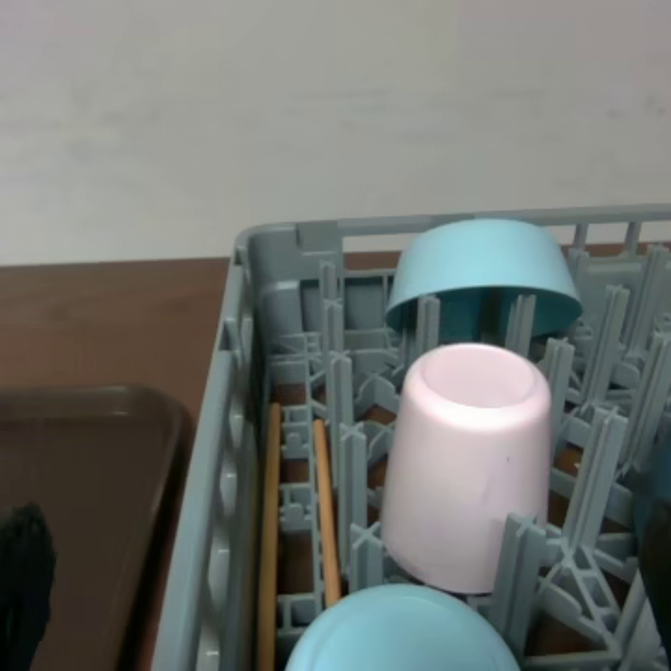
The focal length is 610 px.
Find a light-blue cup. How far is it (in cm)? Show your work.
Pixel: (397, 627)
Edges: (308, 628), (491, 628)
Apparent span = 491 - 308 = 183 px
Physical span ≈ 4.4 cm
Distance from the camera = focal length × physical span / apparent span = 610 × 4.4 / 183 = 14.7 cm
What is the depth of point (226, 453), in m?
0.243
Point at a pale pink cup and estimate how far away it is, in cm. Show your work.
Pixel: (468, 466)
Edges: (389, 455), (546, 481)
Apparent span = √((546 - 389)² + (481 - 455)²) = 159 px
Physical span ≈ 6.0 cm
Distance from the camera = focal length × physical span / apparent span = 610 × 6.0 / 159 = 23.0 cm
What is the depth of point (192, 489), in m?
0.201
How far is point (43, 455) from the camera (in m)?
0.364
